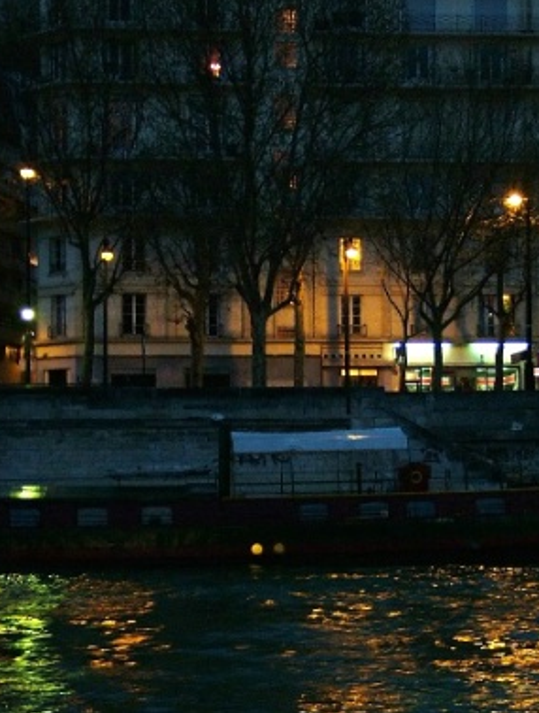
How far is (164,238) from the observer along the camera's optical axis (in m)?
61.9

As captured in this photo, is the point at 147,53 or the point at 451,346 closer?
the point at 147,53

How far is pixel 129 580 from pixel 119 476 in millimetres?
12622

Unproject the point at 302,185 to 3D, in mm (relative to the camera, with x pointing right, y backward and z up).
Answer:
(848, -53214, 4384)

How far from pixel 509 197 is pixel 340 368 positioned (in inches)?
570

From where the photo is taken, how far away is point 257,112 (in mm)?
53874

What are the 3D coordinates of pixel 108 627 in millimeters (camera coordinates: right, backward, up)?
(-2119, -27332, -3559)

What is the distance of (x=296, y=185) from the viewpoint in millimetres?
53906

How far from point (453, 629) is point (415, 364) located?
38.6 metres

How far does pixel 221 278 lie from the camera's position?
196 feet

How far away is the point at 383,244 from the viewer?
61141 millimetres

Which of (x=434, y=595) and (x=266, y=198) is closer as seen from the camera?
(x=434, y=595)

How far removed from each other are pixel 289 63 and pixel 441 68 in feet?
24.6

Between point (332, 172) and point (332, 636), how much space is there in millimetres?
29487

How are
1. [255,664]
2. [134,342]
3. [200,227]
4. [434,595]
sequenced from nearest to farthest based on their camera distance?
[255,664] → [434,595] → [200,227] → [134,342]

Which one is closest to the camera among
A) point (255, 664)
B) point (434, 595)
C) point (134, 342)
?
point (255, 664)

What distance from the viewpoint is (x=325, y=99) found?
54.4 metres

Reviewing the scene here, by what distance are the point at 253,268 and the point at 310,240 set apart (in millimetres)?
1784

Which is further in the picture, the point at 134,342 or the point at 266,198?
the point at 134,342

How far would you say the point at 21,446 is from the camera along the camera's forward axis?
48642mm

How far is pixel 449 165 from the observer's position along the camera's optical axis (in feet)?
188

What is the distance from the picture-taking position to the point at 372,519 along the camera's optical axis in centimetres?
3637

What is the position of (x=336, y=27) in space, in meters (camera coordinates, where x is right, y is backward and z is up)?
(1.76, -54.43, 8.65)
